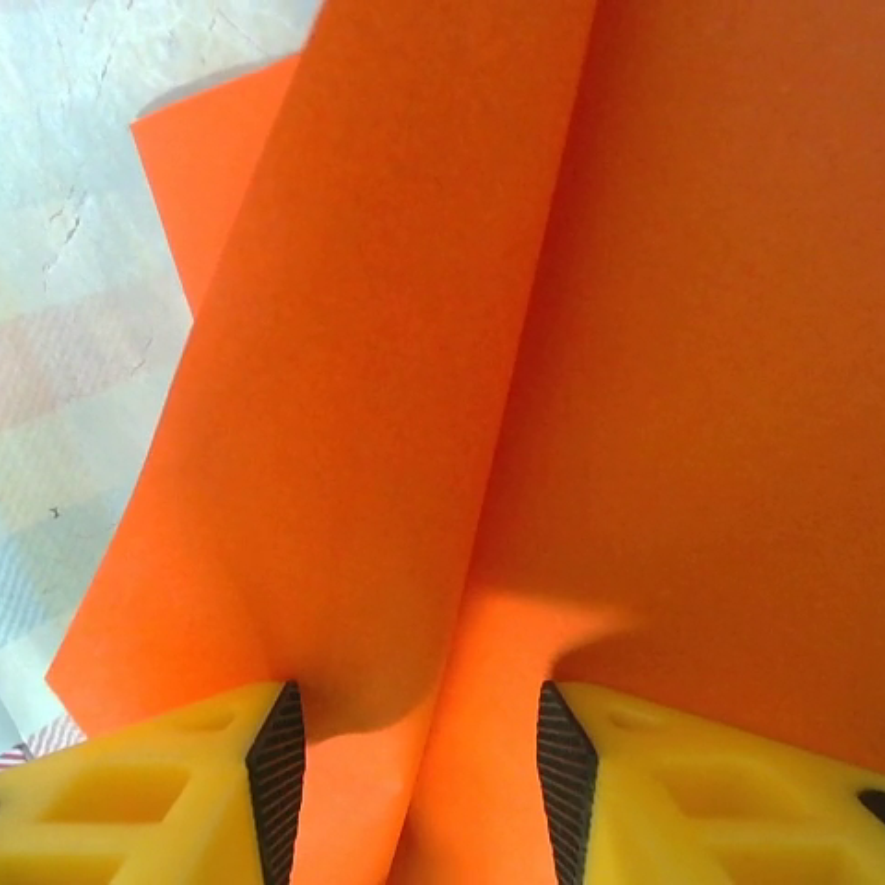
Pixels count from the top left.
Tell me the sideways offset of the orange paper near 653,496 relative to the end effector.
0.02 m right
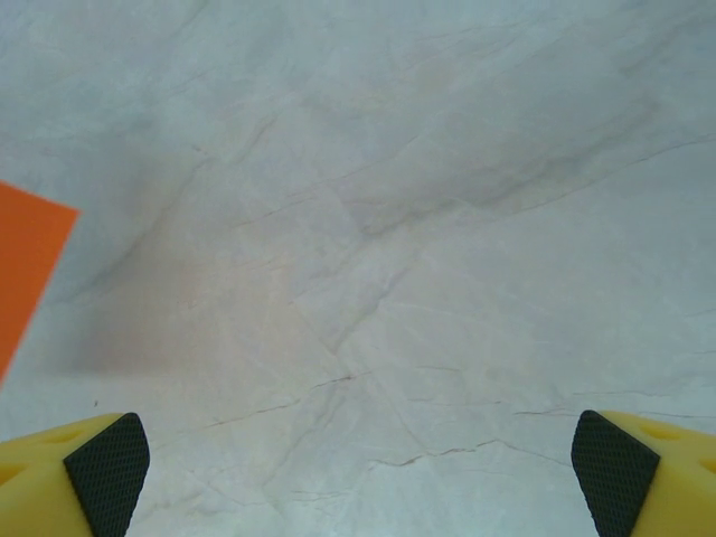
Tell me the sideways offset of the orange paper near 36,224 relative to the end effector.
0.17 m left
